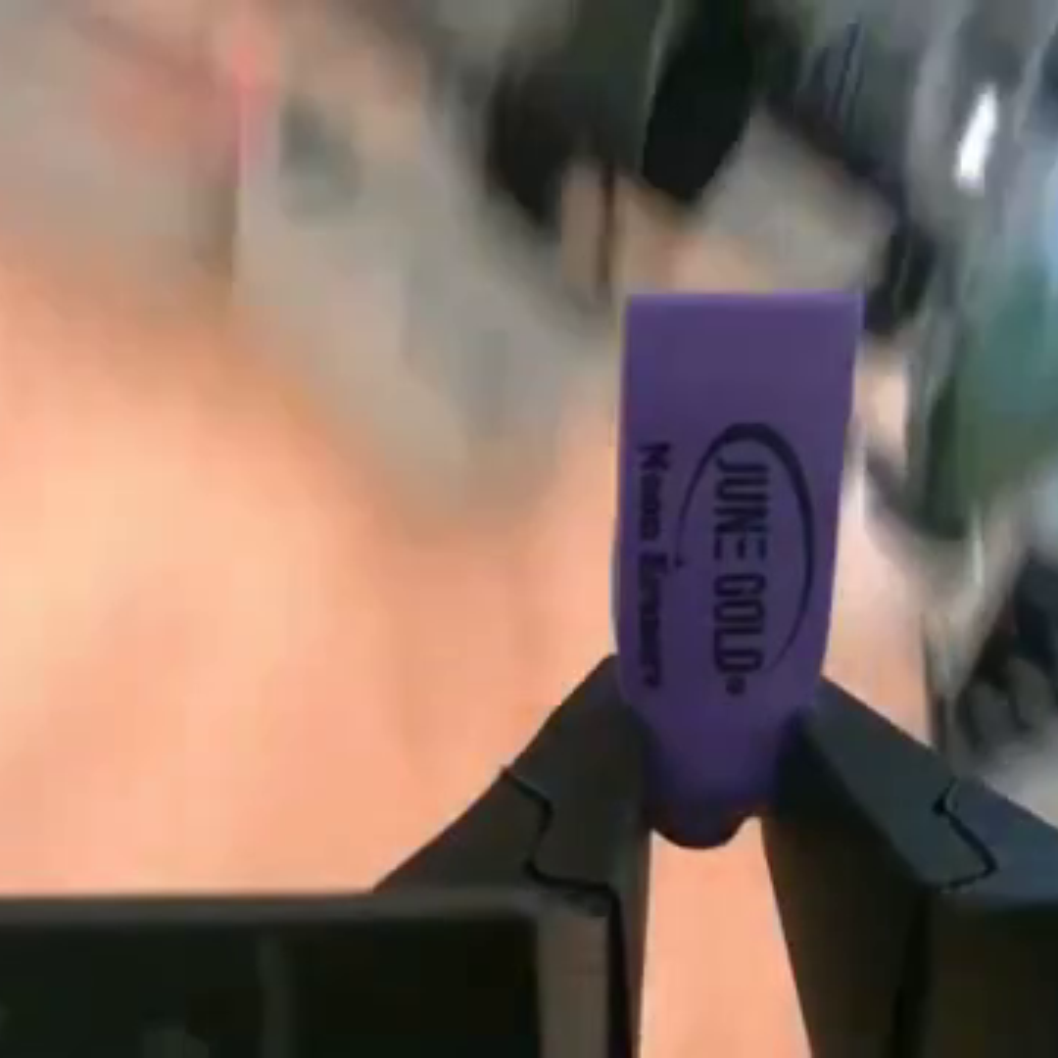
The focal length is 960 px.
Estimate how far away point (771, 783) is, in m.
0.090
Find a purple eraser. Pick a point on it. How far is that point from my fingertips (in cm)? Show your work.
Where the fingertips would meet: at (704, 704), depth: about 11.0 cm
Purple eraser: at (742, 530), depth: about 8.1 cm
Forward = object depth - fingertip depth = 8.1 - 11.0 = -2.9 cm
Right of the fingertips: about 0.1 cm
Down from the fingertips: about -2.0 cm
Distance = sqrt(forward^2 + right^2 + down^2) = sqrt((-2.9)^2 + 0.1^2 + (-2.0)^2) = 3.5 cm
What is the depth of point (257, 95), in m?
0.498
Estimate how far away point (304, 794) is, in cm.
36.2
